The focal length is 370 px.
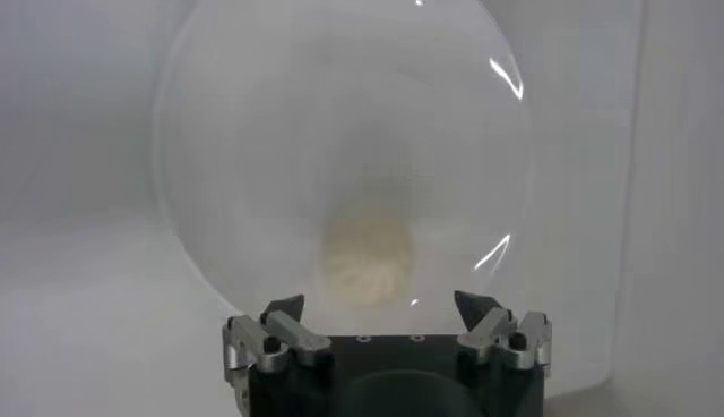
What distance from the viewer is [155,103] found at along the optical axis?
0.260 meters

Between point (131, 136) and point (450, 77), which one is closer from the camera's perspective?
point (131, 136)

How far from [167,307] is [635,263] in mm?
481

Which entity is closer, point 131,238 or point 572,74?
point 131,238

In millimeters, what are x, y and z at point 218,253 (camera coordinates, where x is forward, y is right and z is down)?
(275, -108, 28)

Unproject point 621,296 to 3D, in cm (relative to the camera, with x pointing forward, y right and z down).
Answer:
(43.7, 30.4, 9.5)

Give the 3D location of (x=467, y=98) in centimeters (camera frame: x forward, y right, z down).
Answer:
(33.0, 9.1, -10.4)

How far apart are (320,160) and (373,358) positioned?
0.184 meters

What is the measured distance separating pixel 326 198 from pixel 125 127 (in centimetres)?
15.0

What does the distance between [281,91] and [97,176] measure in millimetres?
140

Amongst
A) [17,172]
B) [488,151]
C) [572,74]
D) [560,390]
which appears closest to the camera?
[17,172]

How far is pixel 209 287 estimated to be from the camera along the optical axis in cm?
27.6

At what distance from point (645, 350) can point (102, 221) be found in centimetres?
54.4

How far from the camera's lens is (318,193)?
0.300 metres

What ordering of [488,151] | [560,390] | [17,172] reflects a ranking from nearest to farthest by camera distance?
[17,172] → [488,151] → [560,390]

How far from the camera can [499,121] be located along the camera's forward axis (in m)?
0.340

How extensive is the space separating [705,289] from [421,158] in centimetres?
31.2

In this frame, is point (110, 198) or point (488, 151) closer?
point (110, 198)

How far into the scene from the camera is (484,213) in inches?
13.95

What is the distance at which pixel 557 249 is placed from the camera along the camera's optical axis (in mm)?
399

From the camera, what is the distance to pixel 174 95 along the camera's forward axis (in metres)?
0.247

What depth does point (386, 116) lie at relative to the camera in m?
0.313

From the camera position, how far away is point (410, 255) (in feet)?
1.090
